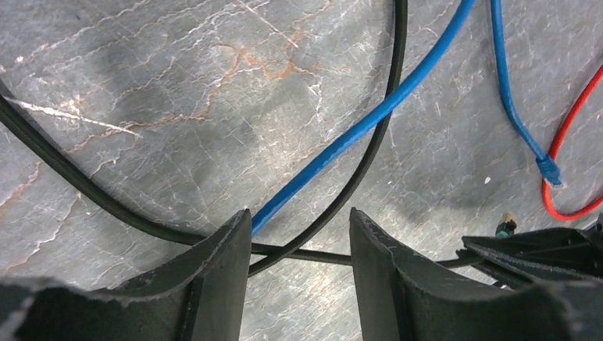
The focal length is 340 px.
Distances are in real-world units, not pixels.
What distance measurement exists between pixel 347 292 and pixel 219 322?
19.6 centimetres

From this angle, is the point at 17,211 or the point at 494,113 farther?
the point at 494,113

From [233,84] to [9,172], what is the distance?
0.102 metres

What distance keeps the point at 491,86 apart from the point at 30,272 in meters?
0.308

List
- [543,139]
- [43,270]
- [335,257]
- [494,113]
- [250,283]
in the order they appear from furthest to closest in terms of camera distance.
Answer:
[543,139]
[494,113]
[335,257]
[250,283]
[43,270]

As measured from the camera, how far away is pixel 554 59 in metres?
0.273

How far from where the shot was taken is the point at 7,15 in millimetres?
125

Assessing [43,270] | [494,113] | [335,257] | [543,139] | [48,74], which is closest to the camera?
[48,74]

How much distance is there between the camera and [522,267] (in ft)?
0.745

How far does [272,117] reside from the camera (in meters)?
0.185

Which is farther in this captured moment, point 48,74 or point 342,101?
point 342,101

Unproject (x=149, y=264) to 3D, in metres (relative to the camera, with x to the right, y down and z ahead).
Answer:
(-0.083, 0.051, 0.185)

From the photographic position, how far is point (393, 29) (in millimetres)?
197

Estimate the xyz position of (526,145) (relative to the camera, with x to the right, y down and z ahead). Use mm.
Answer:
(203, -23, 301)

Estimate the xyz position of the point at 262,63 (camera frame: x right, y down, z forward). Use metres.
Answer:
(-0.019, -0.054, 0.171)

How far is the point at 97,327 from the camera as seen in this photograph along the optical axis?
0.139 ft

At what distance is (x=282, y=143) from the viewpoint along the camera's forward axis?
0.193 m

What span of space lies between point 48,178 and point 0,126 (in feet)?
0.086

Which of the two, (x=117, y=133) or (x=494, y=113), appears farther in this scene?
(x=494, y=113)

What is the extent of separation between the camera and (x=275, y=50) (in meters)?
0.172

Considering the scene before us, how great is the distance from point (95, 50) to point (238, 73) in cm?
6.1

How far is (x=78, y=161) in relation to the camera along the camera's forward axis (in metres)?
0.152

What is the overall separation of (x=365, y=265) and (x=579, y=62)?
312 mm
